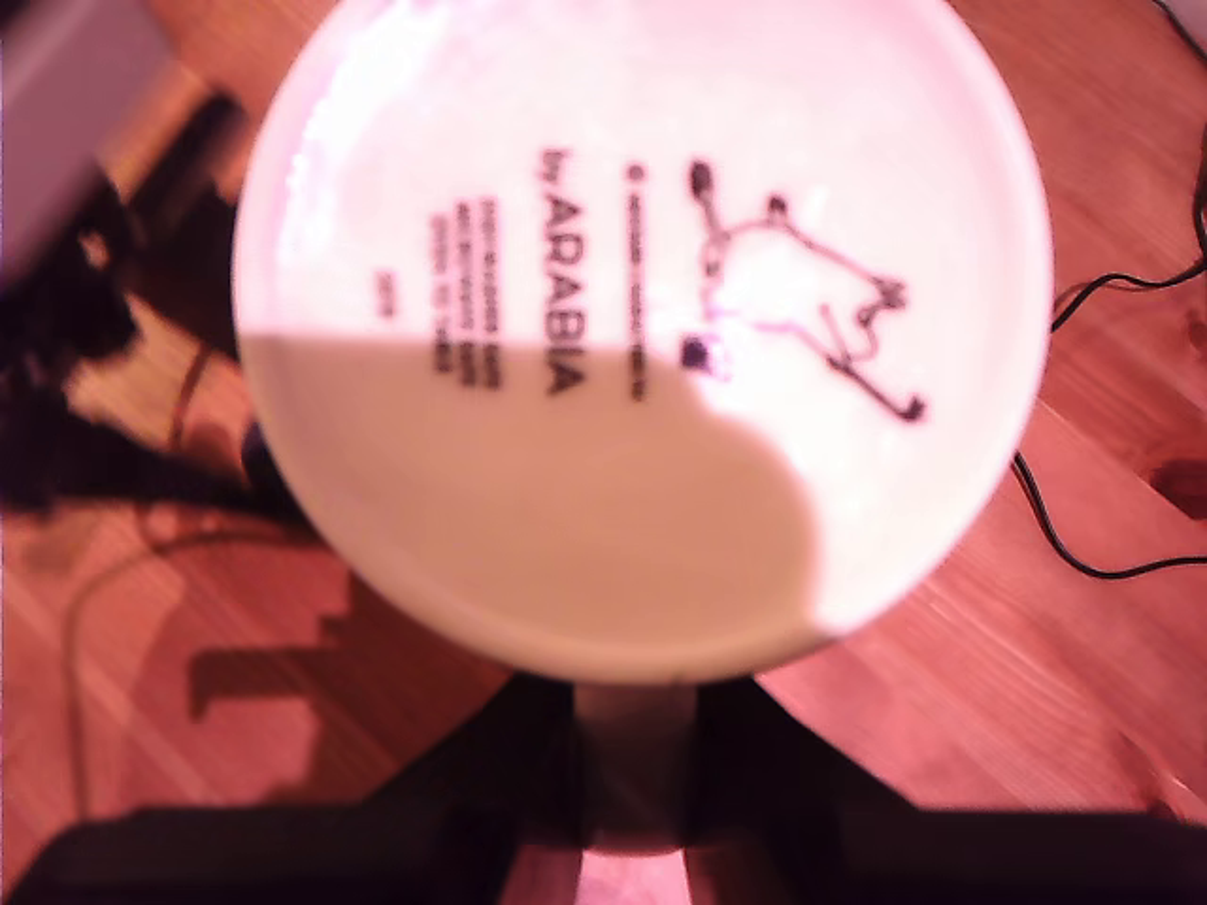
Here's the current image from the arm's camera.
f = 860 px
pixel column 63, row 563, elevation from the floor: 0.0 cm
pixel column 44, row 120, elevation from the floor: 19.4 cm
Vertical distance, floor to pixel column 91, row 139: 18.5 cm
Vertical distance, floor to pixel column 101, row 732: 0.0 cm
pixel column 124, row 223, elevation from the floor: 11.9 cm
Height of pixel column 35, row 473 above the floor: 11.8 cm
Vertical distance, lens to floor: 33.1 cm
